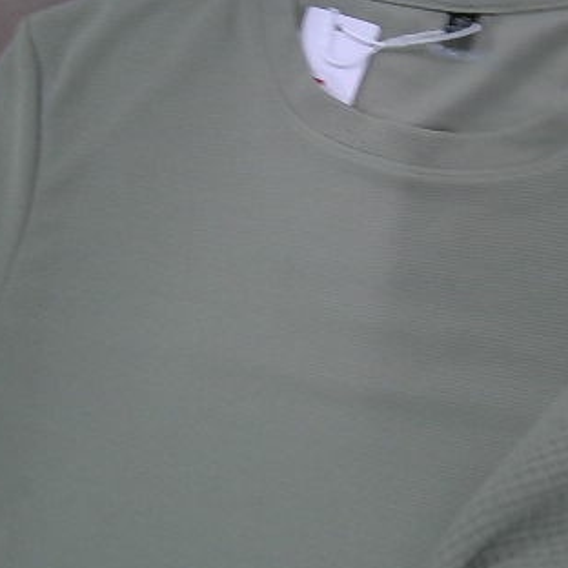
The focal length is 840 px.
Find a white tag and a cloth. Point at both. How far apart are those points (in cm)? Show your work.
White tag: pixel (339, 59), depth ≈ 40.6 cm
Cloth: pixel (217, 326), depth ≈ 41.1 cm
Difference in the image plane ≈ 14.3 cm
Depth difference = 41.1 - 40.6 = 0.5 cm
Straight-line distance = sqrt(difference in the image plane^2 + depth difference^2) = sqrt(14.3^2 + 0.5^2) = 14.3 cm
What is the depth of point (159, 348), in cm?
42.1
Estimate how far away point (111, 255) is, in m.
0.439
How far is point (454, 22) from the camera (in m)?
0.388
